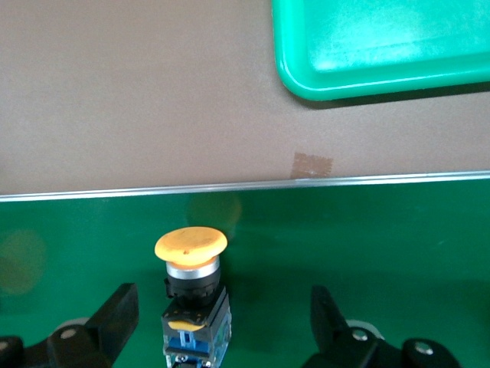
Decreasing the gripper's distance from the yellow button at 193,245 requires a lateral move to the left.
In this shot, the vertical image direction of the yellow button with respect to the green tray at 341,49 is down.
Carrying the green tray at 341,49 to the yellow button means a horizontal move to the left in the frame.
